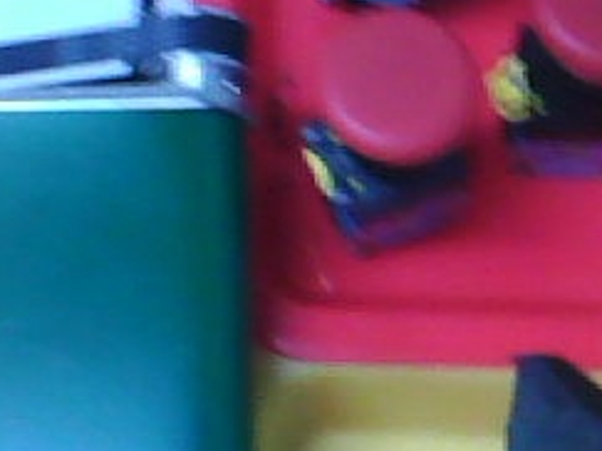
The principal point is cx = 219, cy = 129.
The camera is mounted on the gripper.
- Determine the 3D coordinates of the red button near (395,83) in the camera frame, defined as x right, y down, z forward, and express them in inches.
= (1.6, -0.4, 11.1)
